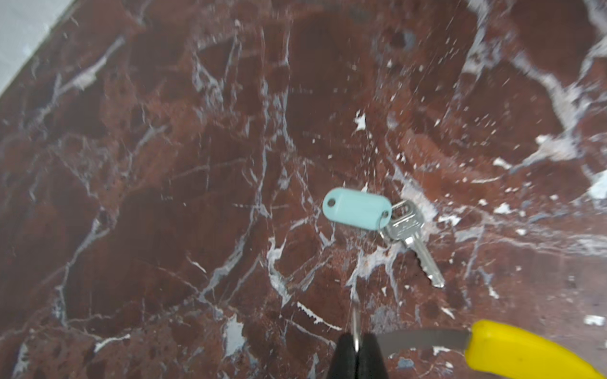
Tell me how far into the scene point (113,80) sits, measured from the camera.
34.9 centimeters.
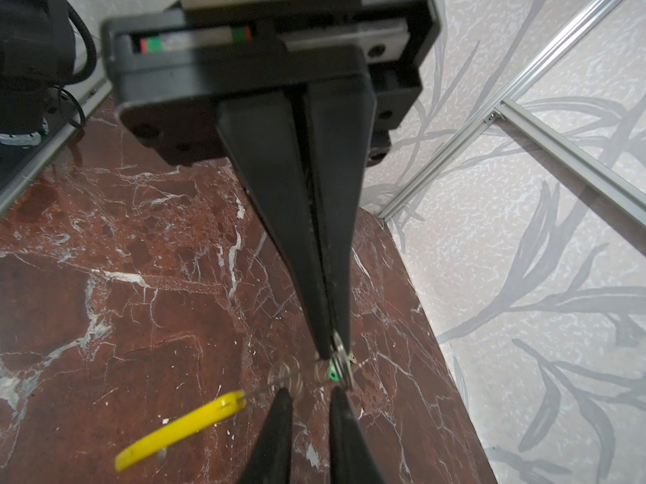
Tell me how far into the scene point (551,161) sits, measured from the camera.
58.8 centimeters.
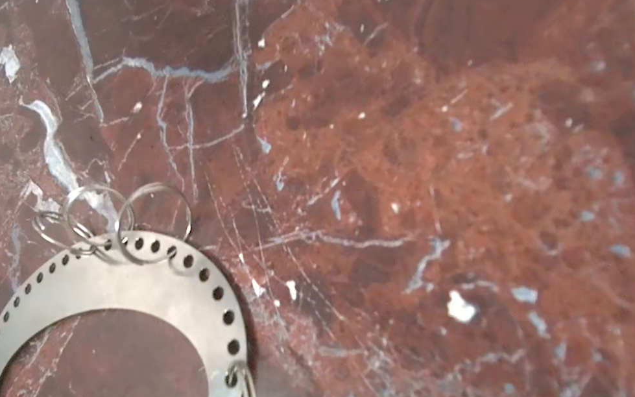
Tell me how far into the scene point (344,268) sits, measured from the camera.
11.4 centimeters.
